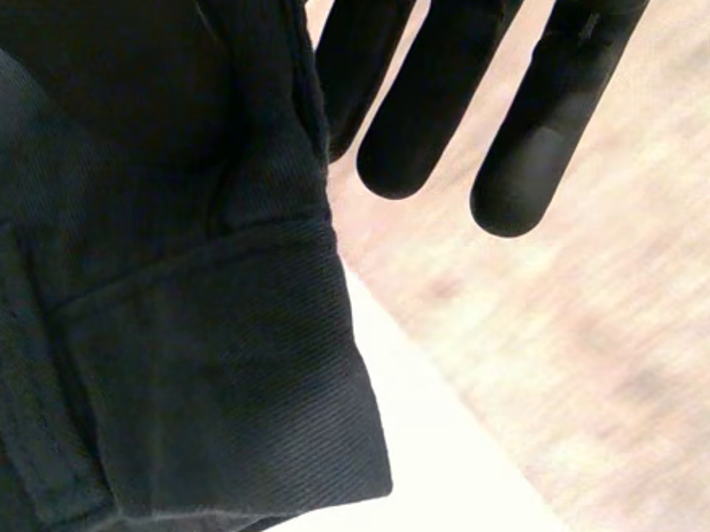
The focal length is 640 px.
camera range to the spot at (x=468, y=116) - 64.1 centimeters
the spot at (x=436, y=265) distance to camera - 67.3 centimeters
estimated depth of the spot at (x=471, y=416) - 67.7 centimeters
